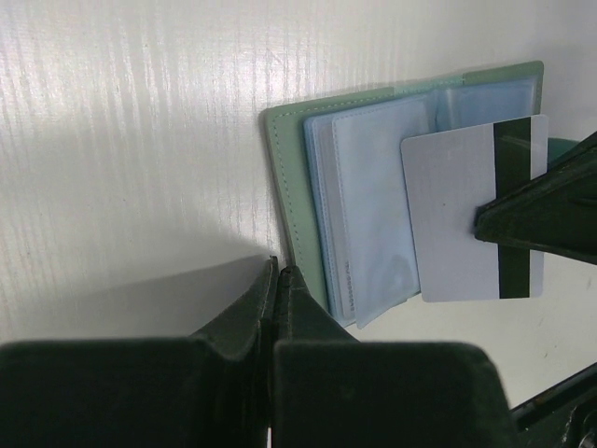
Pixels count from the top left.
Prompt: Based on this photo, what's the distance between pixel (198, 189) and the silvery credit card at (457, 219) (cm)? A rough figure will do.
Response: 11 centimeters

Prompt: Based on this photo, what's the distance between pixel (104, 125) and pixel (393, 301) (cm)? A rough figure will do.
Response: 14 centimeters

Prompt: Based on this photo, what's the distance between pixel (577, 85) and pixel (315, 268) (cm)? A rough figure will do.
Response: 21 centimeters

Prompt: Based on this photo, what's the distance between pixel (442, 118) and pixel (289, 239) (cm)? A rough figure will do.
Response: 9 centimeters

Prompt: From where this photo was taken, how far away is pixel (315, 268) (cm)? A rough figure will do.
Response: 16 centimeters

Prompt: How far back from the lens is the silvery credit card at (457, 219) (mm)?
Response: 161 millimeters

